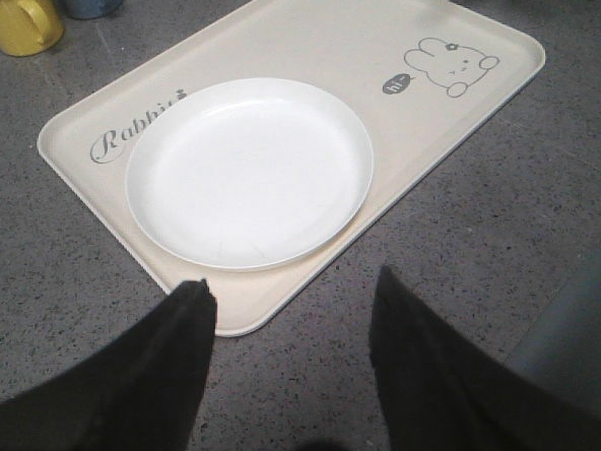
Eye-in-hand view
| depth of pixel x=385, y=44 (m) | 0.467 |
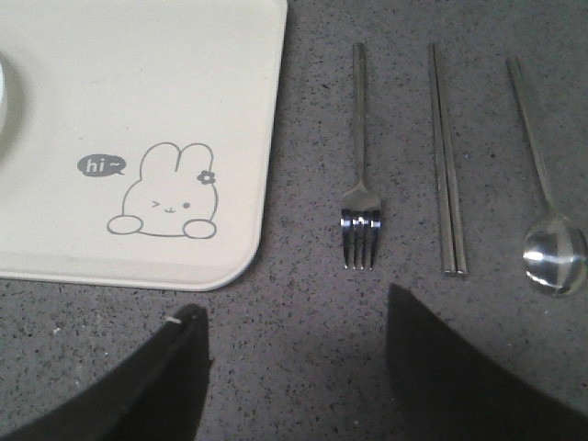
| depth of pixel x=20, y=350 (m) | 0.251 |
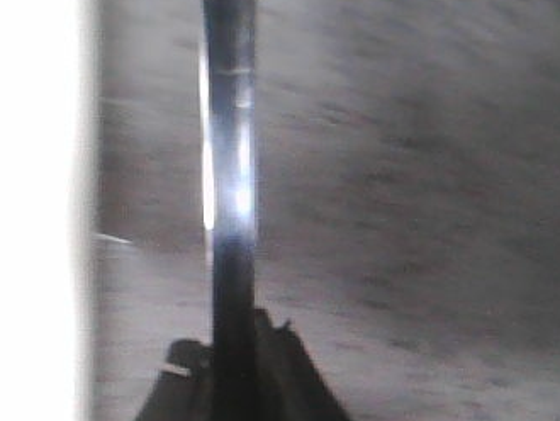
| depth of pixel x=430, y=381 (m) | 0.184 |
